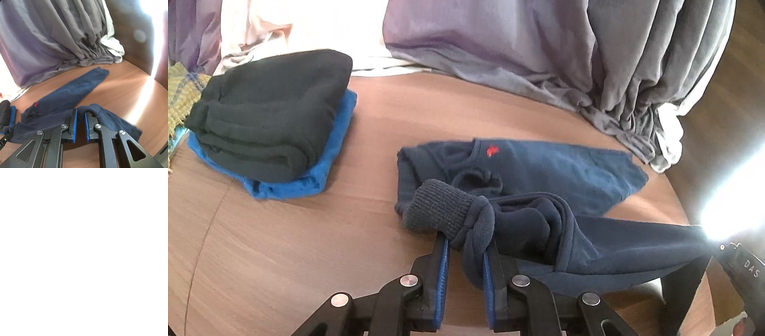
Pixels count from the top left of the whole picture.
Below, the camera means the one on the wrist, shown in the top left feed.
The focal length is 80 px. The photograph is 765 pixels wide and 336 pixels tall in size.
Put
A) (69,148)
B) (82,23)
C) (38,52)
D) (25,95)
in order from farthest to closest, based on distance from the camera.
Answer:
1. (25,95)
2. (38,52)
3. (82,23)
4. (69,148)

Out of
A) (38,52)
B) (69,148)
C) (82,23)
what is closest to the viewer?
(69,148)

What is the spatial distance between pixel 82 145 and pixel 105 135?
183 mm

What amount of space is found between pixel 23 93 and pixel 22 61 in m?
0.255

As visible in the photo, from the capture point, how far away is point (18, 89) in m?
0.436

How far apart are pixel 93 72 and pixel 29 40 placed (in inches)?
15.37

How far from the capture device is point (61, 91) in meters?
0.320

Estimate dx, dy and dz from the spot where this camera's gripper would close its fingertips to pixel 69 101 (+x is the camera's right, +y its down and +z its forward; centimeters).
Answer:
(-5.2, 2.5, 16.7)

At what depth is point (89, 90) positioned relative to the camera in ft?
1.062

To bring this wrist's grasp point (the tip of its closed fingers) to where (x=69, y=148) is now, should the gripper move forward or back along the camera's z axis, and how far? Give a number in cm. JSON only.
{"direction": "forward", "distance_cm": 5.2}

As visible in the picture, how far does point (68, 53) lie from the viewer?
43.6 centimetres

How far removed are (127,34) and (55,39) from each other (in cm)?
37.2

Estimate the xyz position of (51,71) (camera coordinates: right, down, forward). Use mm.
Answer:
(-212, -83, 493)

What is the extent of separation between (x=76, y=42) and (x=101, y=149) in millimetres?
440

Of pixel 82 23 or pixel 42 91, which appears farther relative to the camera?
pixel 42 91

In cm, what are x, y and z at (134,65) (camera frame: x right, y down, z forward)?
(29.3, -11.2, 39.0)

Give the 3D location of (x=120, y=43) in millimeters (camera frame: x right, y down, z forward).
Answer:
(214, -242, 390)

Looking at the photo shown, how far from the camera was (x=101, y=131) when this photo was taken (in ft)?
0.212

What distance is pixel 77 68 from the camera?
496mm

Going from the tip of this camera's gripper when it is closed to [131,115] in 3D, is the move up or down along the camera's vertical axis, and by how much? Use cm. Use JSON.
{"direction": "down", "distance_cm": 5.8}

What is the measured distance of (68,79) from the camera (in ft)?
1.427

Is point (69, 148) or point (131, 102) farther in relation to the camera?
point (131, 102)

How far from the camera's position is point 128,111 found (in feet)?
0.740

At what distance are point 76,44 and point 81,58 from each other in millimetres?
107

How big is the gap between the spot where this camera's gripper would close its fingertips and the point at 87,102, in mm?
173

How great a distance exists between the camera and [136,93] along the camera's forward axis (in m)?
0.266
